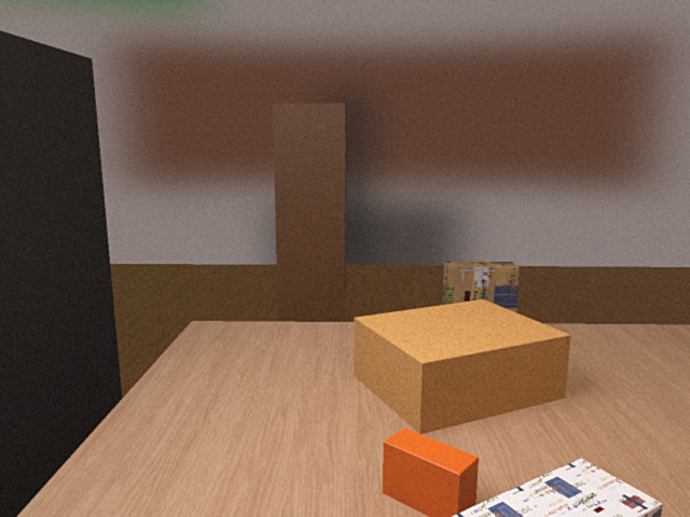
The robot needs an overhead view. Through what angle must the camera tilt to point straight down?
78 deg
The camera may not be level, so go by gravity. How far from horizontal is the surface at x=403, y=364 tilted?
90 deg
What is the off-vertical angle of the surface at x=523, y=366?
0 deg
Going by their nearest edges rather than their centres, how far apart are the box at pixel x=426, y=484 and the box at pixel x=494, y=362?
8.5 centimetres
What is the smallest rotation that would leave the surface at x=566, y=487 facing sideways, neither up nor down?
90 deg
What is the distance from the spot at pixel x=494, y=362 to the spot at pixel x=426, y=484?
21.0 centimetres
